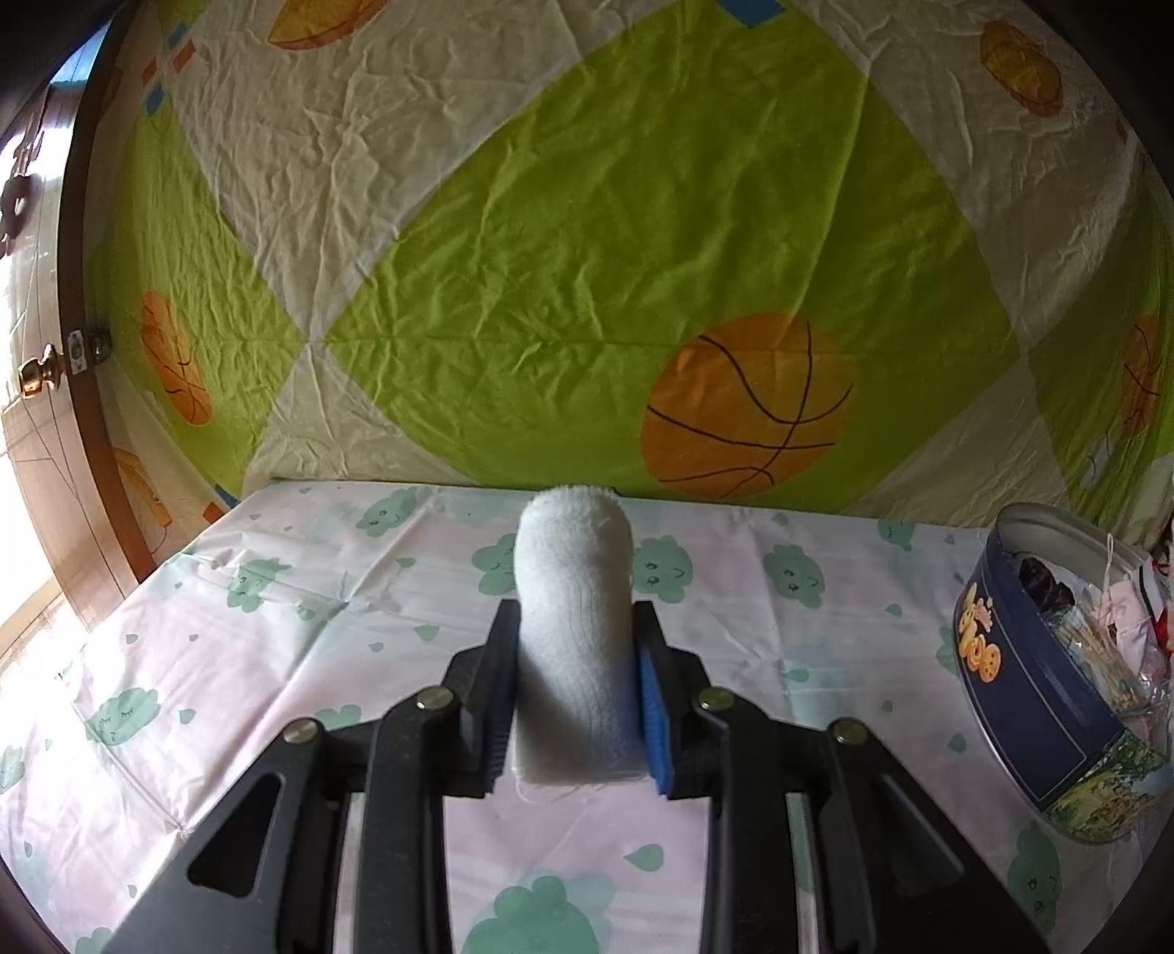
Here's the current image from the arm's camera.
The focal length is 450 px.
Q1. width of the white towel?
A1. 2.6 centimeters.

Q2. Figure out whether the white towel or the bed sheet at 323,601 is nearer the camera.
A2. The white towel.

